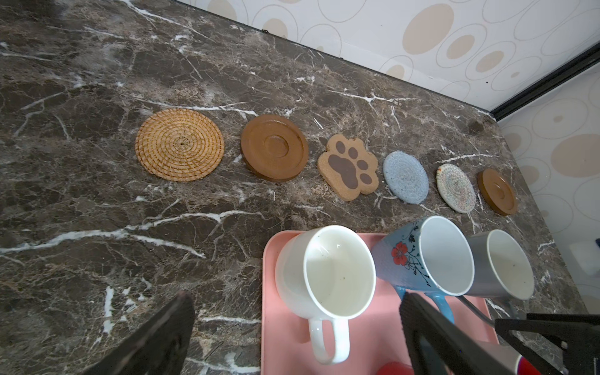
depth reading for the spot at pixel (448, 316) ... 22.6 cm
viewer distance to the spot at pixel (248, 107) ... 35.2 cm
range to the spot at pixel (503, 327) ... 24.5 cm
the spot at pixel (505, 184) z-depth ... 51.9 cm
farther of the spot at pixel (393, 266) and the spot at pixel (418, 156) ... the spot at pixel (418, 156)
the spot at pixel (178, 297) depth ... 8.9 cm
